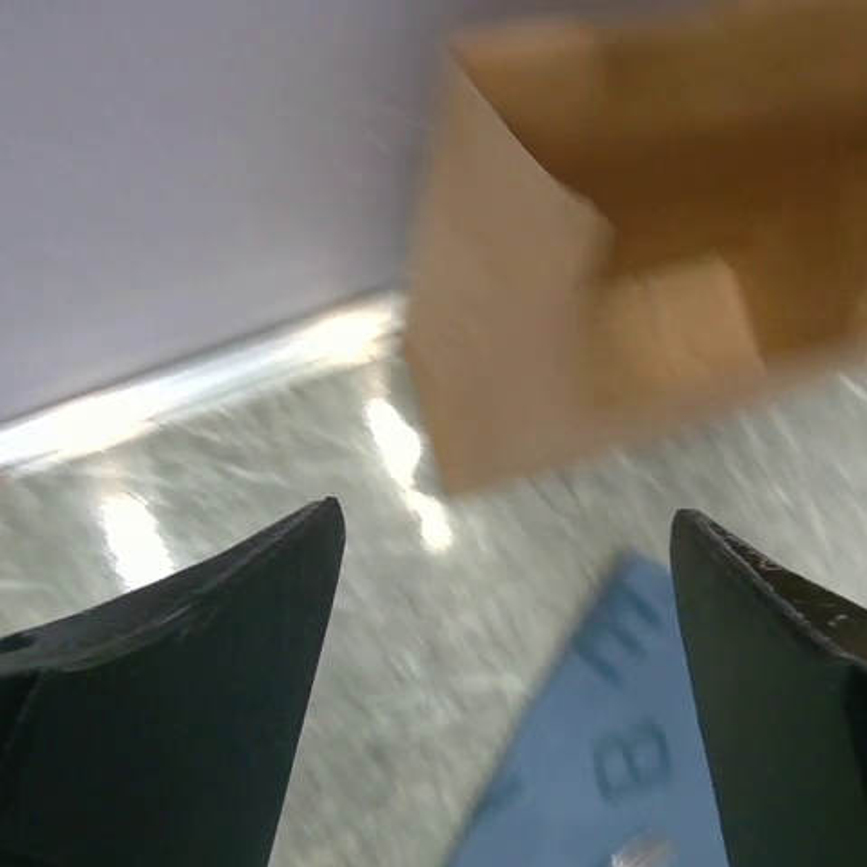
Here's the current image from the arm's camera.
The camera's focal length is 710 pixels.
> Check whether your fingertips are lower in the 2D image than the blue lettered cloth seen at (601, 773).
No.
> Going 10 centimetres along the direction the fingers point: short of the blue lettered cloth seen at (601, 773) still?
No.
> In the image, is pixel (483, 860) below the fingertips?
Yes.
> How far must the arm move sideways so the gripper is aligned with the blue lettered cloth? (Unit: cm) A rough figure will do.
Right by 5 centimetres.
